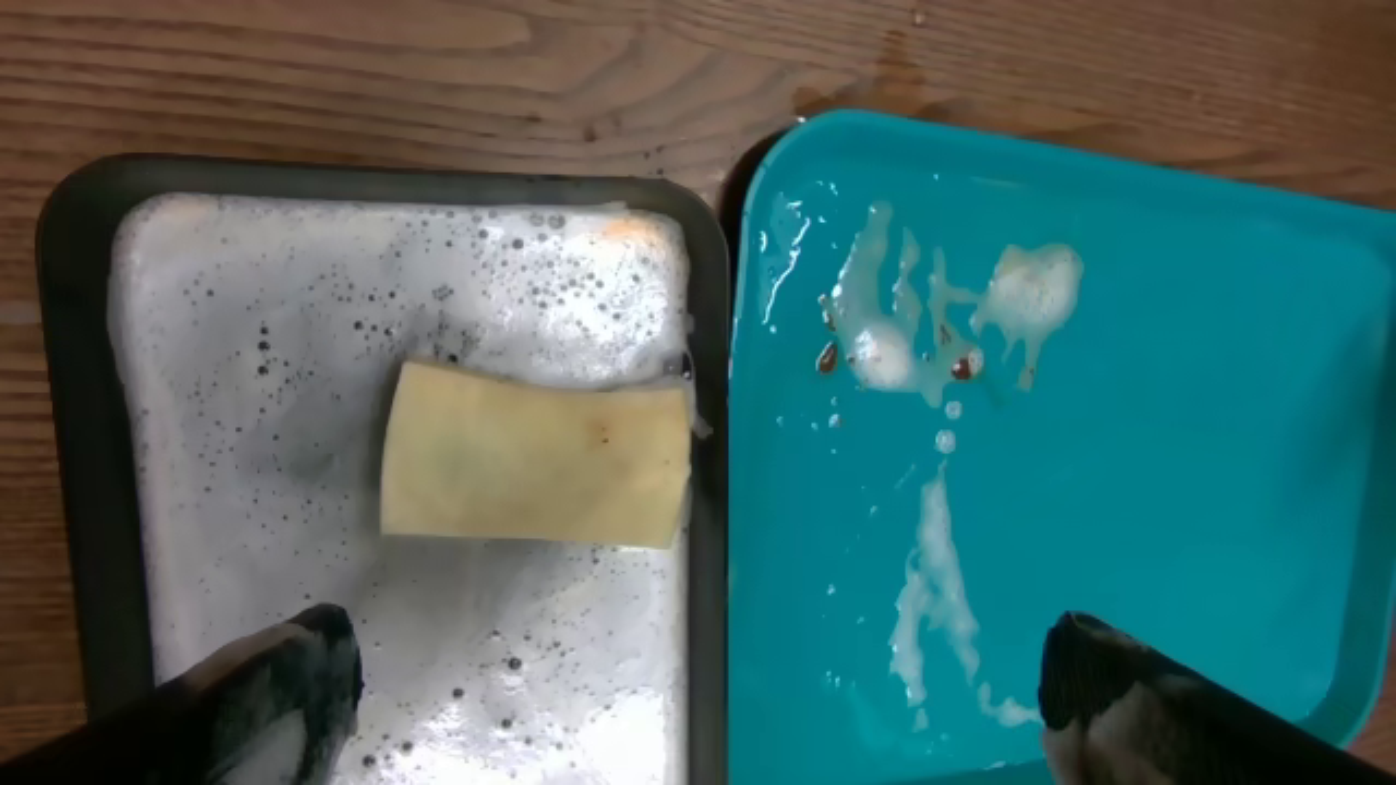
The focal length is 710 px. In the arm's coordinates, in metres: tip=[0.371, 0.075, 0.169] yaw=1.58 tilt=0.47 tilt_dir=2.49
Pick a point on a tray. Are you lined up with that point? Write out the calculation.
Tray: pixel (142, 210)
Going straight down, the gripper lands at: (567, 458)
Error right in the image ≈ -0.118 m
Error up in the image ≈ 0.075 m
Image right, in the arm's axes = (cos(yaw), sin(yaw)) = (cos(1.58), sin(1.58)) = (-0.009, 1.000)
Image up, in the arm's axes = (-sin(yaw), cos(yaw)) = (-1.000, -0.009)
Move = error right × image right + error up × image up = -0.118 × (-0.009, 1.000) + 0.075 × (-1.000, -0.009) = (-0.074, -0.119) m
Goal = tip + move = (0.371, 0.075) + (-0.074, -0.119) = (0.297, -0.044) m
Distance to move = √((-0.074)² + (-0.119)²) = 0.140 m
Lined up (within 0.02 m)? 0.140 ≥ 0.02, so no
